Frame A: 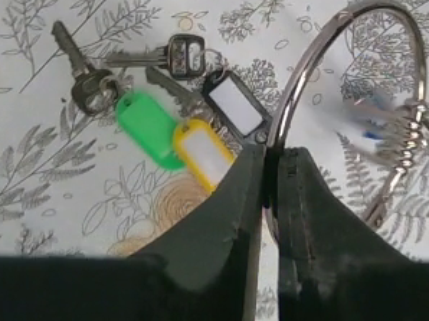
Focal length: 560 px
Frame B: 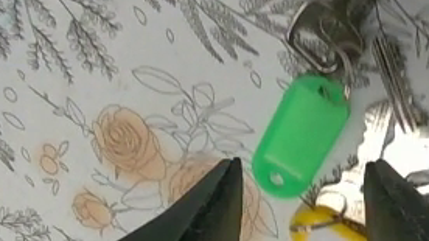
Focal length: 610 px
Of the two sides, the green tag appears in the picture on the right.
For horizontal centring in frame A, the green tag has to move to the right.
